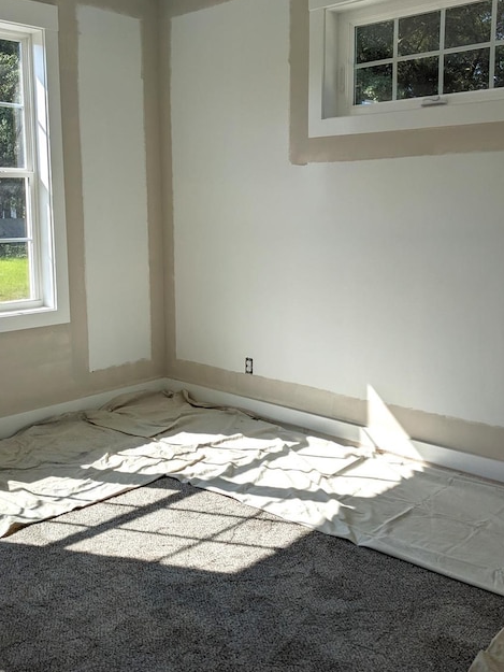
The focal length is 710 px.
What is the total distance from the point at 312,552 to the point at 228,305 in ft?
7.05

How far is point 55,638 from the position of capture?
2.44 metres

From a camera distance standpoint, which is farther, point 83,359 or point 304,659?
point 83,359

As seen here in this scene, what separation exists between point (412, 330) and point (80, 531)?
2011 mm

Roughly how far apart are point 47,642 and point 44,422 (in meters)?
2.22

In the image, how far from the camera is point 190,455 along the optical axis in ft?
13.3

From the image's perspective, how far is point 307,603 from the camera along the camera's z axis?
8.73ft

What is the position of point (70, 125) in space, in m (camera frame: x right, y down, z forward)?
(-1.17, -1.36, 4.44)

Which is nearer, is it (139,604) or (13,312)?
(139,604)

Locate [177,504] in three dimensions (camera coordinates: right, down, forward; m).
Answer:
(-0.36, 0.82, 3.48)

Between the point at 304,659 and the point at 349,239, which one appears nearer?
the point at 304,659

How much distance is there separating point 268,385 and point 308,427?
0.41 m

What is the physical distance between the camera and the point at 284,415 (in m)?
4.57

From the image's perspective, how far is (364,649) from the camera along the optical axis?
2.40 m

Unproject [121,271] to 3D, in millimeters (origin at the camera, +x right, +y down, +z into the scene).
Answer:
(-914, -454, 4913)

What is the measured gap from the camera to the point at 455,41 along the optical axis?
3.60 metres

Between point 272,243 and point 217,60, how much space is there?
1284 mm

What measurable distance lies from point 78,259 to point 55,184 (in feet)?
1.71

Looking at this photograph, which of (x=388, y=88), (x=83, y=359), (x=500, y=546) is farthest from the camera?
(x=83, y=359)

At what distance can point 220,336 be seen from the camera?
491 centimetres

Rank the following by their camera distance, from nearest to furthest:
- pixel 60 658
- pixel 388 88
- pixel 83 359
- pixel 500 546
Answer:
pixel 60 658
pixel 500 546
pixel 388 88
pixel 83 359

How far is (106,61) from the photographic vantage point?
4600 mm

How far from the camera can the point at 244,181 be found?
4564 millimetres
